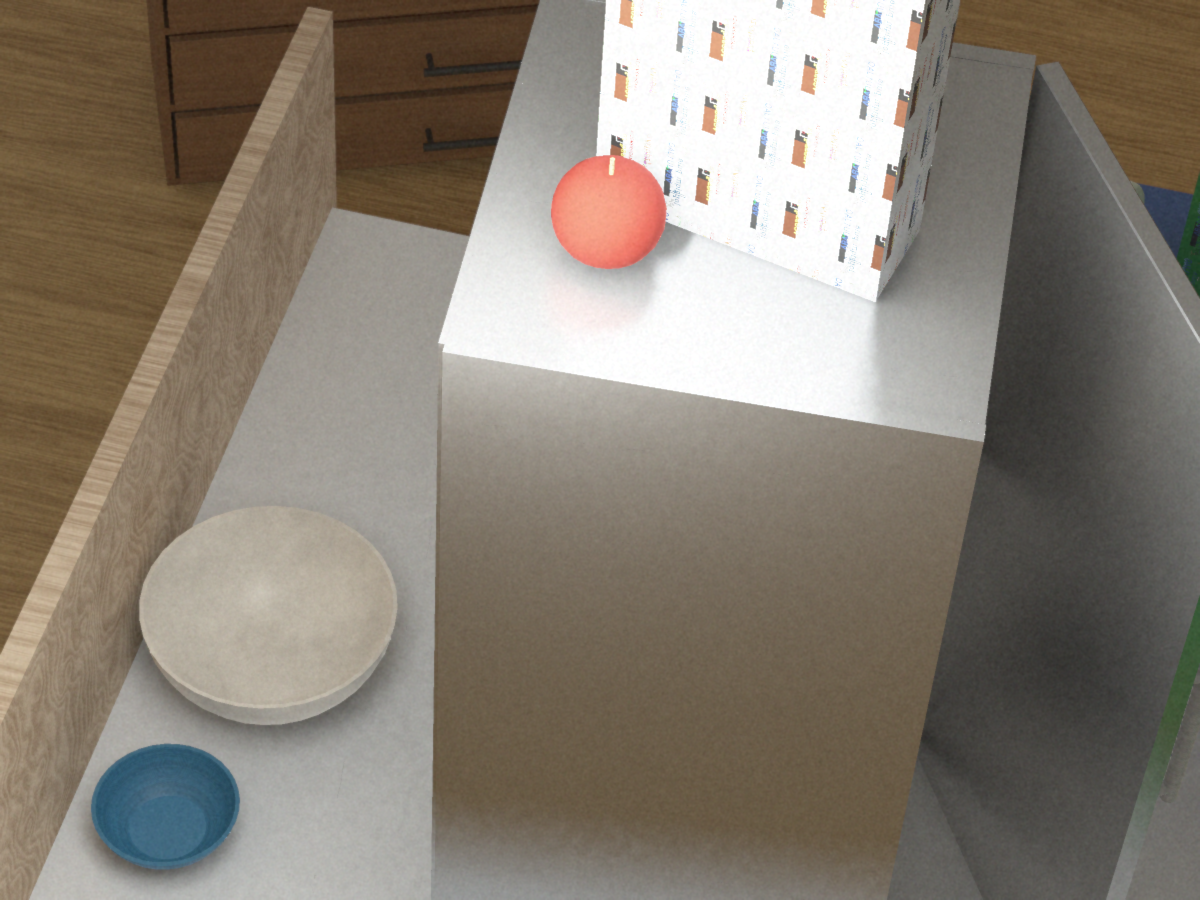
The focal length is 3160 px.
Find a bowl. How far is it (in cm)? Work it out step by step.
Location: (165, 806)
Edges: (91, 807), (239, 807)
Size in pixels = 239 - 91 = 148 px
Actual size: about 10.0 cm
Depth = focal length * actual size / size in pixels = 3160 * 10.0 / 148 = 213.5 cm
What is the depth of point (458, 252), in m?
2.558
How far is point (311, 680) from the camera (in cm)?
226.4
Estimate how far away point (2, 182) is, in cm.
387.6
